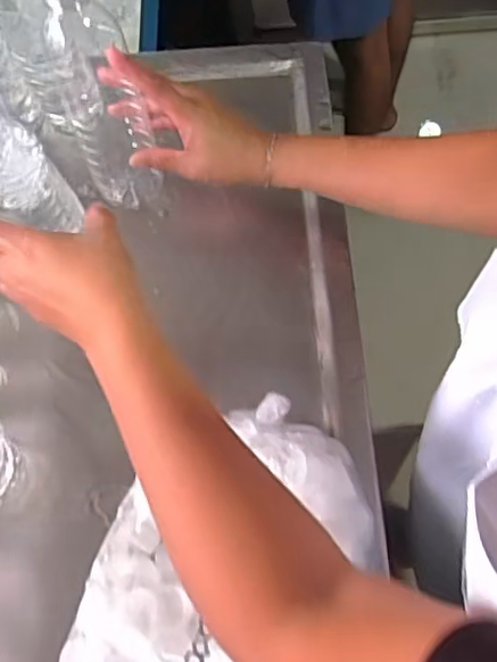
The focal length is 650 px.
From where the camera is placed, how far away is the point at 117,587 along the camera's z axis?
492 millimetres

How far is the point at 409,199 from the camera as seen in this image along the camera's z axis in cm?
50.3

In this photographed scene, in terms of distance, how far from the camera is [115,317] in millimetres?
420

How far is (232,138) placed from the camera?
523 mm

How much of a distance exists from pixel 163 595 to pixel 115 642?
3.9 cm

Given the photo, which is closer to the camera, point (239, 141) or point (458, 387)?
point (458, 387)

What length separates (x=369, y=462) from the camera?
0.532 metres

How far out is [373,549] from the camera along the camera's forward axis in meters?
0.486

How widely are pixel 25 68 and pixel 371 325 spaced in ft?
4.150

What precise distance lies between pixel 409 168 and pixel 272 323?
19.9 cm

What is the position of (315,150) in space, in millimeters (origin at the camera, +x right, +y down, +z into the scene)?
(56, -151, 520)

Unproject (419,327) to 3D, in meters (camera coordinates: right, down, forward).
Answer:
(0.462, -0.016, 1.705)

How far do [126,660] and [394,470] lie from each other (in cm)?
96.3

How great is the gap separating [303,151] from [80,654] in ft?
1.312

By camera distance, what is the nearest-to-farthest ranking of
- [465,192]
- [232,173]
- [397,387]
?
[465,192] < [232,173] < [397,387]

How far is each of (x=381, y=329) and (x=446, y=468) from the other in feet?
4.176

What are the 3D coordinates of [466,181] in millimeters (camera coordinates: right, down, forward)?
(170, -117, 478)

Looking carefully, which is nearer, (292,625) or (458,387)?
(292,625)

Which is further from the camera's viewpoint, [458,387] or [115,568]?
[115,568]

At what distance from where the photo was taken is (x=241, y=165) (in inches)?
20.91

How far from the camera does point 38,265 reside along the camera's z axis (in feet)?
1.452

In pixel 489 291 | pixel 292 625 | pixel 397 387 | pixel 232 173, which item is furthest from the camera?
pixel 397 387

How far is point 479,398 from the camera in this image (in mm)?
372
